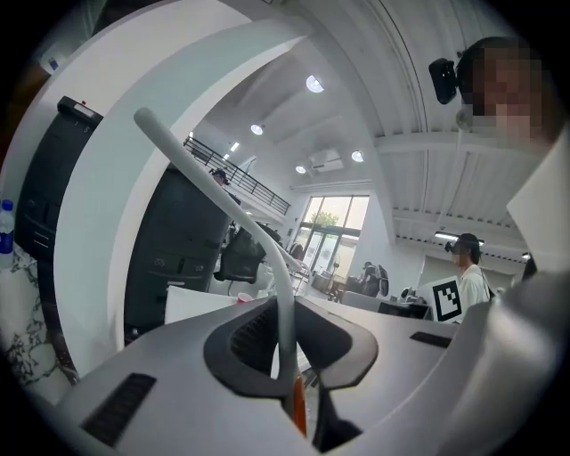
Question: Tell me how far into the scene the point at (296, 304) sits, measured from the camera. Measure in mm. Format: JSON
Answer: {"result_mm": 93}

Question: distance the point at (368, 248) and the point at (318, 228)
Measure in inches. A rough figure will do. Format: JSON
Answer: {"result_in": 89}

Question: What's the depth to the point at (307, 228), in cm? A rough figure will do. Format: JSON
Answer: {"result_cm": 621}

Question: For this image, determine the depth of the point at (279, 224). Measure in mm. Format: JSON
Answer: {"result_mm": 7082}

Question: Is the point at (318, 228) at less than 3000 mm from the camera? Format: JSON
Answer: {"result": false}

